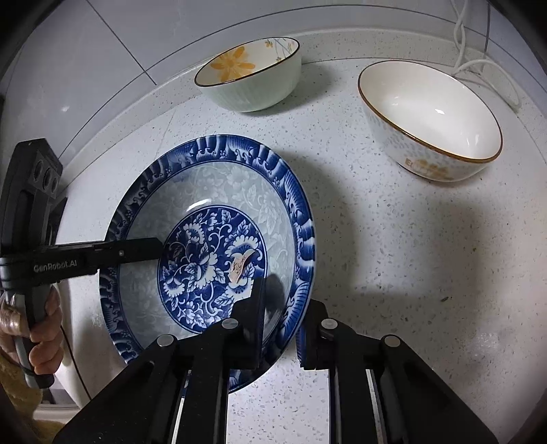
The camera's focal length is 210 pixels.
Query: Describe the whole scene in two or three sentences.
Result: A black gripper reaches over a speckled light countertop toward a blue-and-white floral dish. Two light-coloured bowls sit near the tiled wall at the back, with a white cord in the corner. On the left, part of a hand is visible beside a black device marked GARDTONI.
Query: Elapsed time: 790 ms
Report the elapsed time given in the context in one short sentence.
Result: The elapsed time is 790 ms.
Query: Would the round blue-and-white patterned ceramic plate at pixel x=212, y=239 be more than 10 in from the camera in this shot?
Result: no
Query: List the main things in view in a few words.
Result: Patterned dish, two bowls, countertop, black gripper, hand, white cord
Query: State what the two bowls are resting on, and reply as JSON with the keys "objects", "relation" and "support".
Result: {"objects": "two bowls", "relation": "on", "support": "speckled countertop"}
